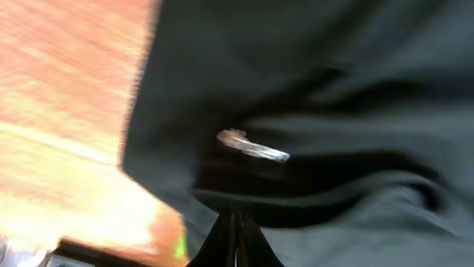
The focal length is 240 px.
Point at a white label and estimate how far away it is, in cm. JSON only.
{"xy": [252, 145], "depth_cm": 16.0}
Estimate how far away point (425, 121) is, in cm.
13.3
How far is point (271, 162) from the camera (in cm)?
16.9
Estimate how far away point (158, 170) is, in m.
0.182
